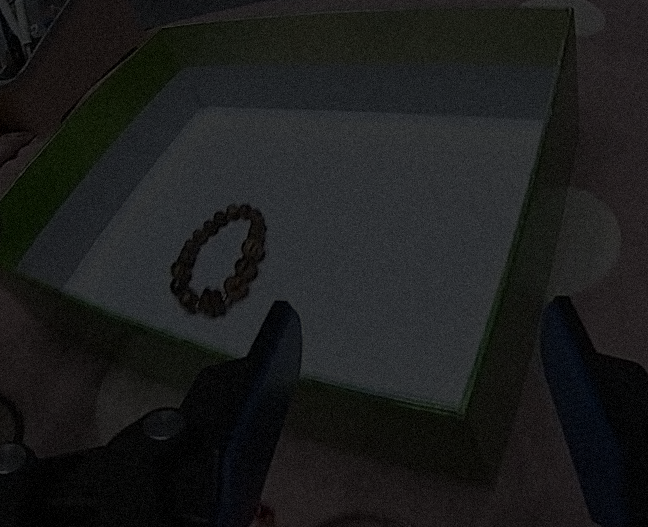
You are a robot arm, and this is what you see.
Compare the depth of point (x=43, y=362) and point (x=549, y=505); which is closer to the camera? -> Point (x=549, y=505).
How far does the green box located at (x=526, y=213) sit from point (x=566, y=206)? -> 100 mm.
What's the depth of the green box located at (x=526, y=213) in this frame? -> 173 mm.
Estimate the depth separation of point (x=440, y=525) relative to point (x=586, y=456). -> 107 mm.
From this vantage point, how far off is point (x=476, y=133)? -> 306 mm.
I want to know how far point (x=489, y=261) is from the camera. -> 252 mm.
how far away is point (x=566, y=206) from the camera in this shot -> 258 mm.
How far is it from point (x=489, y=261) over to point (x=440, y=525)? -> 121 mm.
